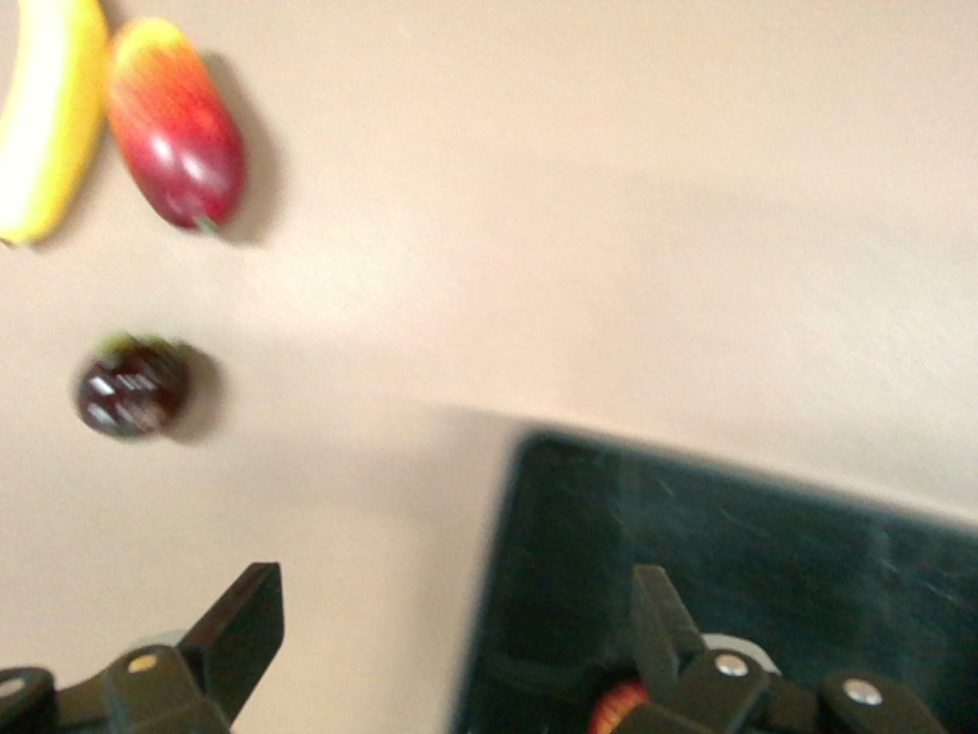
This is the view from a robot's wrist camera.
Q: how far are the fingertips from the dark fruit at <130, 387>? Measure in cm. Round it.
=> 26 centimetres.
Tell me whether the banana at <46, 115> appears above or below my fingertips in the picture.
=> Above.
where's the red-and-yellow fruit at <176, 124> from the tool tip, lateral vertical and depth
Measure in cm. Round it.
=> Left 16 centimetres; up 18 centimetres; forward 17 centimetres.
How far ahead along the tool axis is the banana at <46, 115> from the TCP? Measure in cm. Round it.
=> 22 centimetres.
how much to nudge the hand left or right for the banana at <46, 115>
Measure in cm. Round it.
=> Left 27 centimetres.
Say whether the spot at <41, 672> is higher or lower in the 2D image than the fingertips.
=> Lower.
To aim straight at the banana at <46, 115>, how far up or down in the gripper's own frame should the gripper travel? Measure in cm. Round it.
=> Up 20 centimetres.
